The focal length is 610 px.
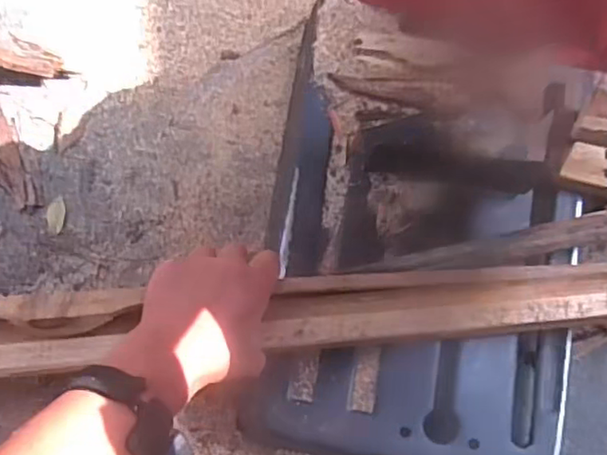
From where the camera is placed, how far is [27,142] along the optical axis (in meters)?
0.58

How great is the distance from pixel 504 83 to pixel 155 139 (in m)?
0.33

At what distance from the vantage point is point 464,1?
321 mm

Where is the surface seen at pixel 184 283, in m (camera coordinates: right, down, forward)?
(-0.082, 0.039, 0.409)

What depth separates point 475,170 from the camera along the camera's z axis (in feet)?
1.86

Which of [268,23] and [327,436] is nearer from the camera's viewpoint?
[327,436]

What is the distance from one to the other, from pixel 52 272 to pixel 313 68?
0.30m

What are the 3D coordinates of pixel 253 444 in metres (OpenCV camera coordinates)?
(-0.046, 0.199, 0.538)

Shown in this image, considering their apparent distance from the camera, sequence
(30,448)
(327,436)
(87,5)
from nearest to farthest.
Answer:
(30,448) < (327,436) < (87,5)

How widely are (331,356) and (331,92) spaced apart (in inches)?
9.23

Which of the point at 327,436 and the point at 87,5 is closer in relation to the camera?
the point at 327,436

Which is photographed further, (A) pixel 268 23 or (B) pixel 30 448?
(A) pixel 268 23

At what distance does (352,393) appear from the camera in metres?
0.50

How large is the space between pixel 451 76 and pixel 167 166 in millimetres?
275

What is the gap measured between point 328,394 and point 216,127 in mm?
290

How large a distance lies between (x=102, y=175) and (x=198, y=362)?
28.3 cm

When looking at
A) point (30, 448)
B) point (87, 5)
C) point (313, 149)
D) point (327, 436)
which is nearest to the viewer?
point (30, 448)

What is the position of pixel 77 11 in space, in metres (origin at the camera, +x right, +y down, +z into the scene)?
(-0.234, -0.220, 0.639)

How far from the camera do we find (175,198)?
0.60m

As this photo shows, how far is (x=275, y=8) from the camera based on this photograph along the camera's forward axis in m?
0.67

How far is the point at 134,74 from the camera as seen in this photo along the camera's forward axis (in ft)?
2.05

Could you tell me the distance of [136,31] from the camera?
640 millimetres

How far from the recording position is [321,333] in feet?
1.51
